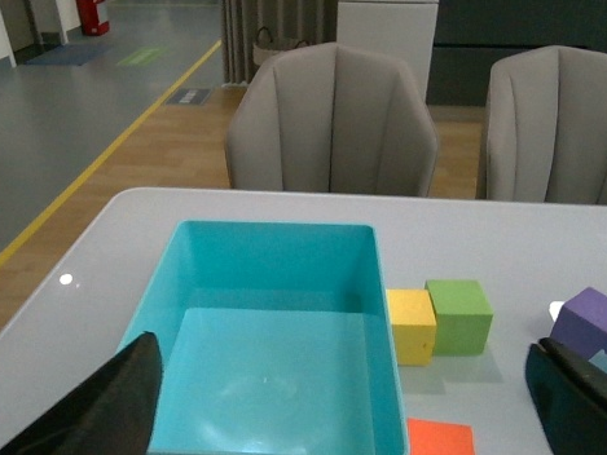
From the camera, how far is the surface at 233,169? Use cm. 98.2
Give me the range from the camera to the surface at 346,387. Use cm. 53.6
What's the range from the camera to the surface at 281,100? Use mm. 987
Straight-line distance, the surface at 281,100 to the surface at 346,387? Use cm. 61.5
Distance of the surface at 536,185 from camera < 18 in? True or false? False.
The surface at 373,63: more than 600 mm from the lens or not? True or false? True.
